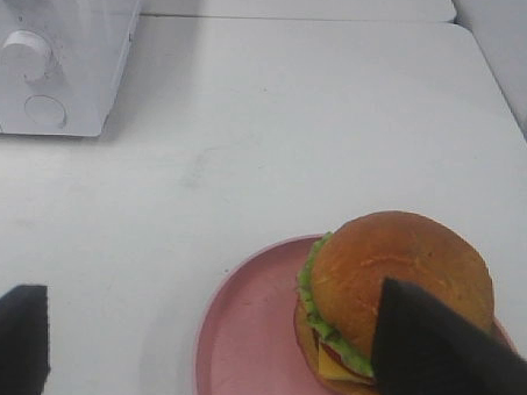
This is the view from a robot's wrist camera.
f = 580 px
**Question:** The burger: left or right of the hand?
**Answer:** right

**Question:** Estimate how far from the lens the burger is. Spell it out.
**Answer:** three hundred thirty-seven millimetres

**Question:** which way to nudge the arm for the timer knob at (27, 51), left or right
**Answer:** left

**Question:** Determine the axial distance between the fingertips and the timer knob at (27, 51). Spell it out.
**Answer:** three hundred sixty-three millimetres

